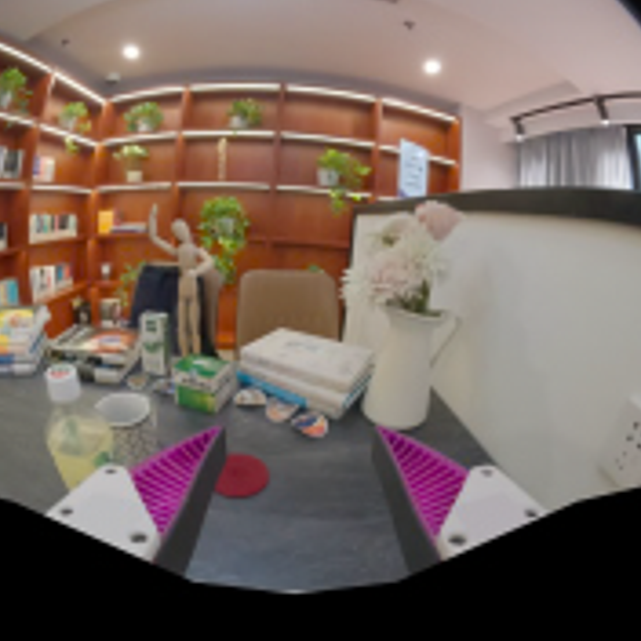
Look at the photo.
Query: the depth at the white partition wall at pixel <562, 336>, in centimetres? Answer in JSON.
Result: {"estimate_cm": 32.2}
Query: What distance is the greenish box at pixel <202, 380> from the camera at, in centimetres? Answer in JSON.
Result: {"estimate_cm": 50.4}
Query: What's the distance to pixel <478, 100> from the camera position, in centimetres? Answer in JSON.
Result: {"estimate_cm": 196.3}
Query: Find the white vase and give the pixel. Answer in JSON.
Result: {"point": [409, 366]}
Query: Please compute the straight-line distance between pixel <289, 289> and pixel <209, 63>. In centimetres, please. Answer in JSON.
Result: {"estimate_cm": 209.0}
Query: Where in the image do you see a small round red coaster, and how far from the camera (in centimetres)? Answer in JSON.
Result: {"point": [242, 475], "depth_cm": 38.9}
